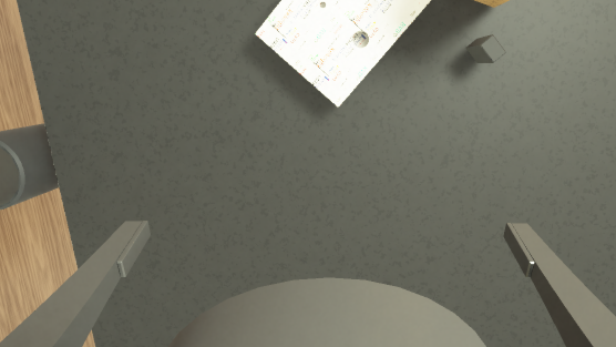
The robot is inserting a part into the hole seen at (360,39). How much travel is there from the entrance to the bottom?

About 21 mm

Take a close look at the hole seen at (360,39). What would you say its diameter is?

About 17 mm

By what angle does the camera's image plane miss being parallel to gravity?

About 75°

